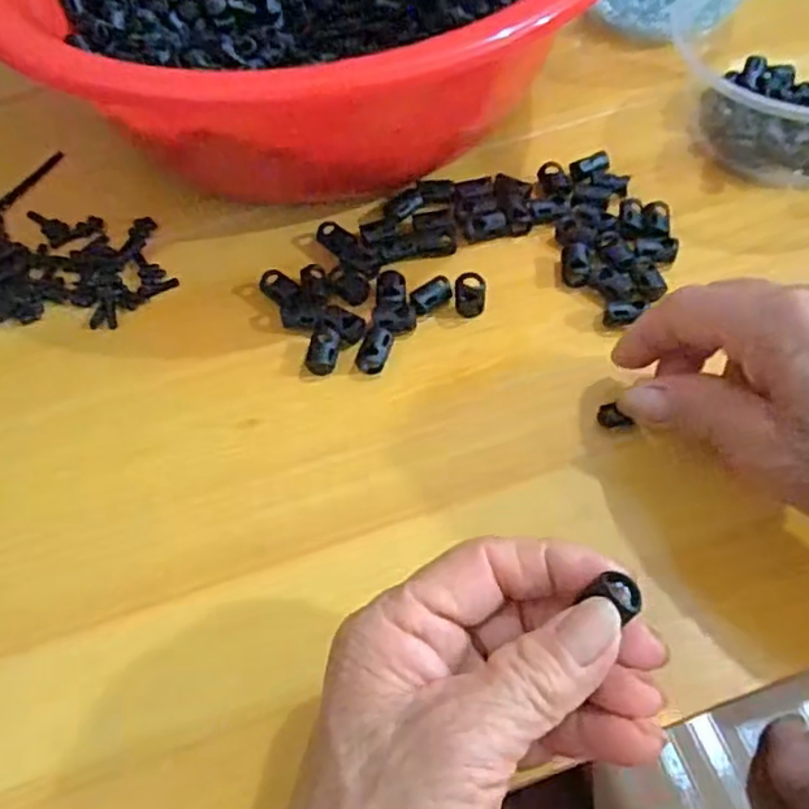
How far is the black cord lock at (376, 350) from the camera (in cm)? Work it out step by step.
Endpoints: (383, 326), (366, 375)
Actual span ≈ 2.3 cm
Span in pixels = √((383 − 366)² + (375 − 326)²) = 52 px
Focal length ≈ 750 px
Depth = focal length × actual span ÷ span in pixels = 750 × 2.3 ÷ 52 = 33.2 cm
